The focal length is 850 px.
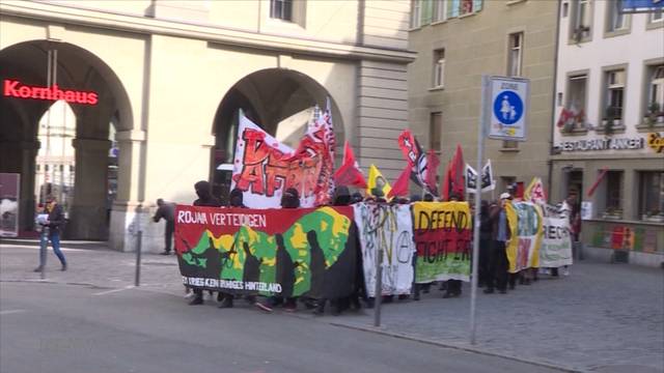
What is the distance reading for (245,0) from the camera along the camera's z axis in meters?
25.0

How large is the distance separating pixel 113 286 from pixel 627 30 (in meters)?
21.1

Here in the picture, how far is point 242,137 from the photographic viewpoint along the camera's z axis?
1491 cm

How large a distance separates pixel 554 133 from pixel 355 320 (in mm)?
22606

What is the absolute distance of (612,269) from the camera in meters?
25.5

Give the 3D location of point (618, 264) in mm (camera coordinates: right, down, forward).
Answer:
(9603, 2622, 28469)

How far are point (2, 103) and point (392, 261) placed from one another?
2350cm

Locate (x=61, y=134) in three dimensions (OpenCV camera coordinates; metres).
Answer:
(-12.84, -2.49, 40.41)

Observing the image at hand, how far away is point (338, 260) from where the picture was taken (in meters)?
12.6

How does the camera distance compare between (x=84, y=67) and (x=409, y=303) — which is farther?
(x=84, y=67)

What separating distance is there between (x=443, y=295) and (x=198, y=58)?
11925 mm

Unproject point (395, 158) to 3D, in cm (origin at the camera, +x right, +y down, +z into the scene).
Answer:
(208, -93, 2766)

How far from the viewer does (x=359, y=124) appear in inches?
1064

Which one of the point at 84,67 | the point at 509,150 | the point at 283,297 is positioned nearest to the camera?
the point at 283,297

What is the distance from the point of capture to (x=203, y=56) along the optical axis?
24.5 m

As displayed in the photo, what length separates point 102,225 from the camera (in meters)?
30.2

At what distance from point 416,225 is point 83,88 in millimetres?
17277

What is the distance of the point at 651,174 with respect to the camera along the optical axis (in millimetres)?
28766

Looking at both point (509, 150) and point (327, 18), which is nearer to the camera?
point (327, 18)

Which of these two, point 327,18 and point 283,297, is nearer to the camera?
point 283,297

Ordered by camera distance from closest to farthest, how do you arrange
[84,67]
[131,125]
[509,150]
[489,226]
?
[489,226], [131,125], [84,67], [509,150]

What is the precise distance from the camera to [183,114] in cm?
2420

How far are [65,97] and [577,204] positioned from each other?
18433 mm
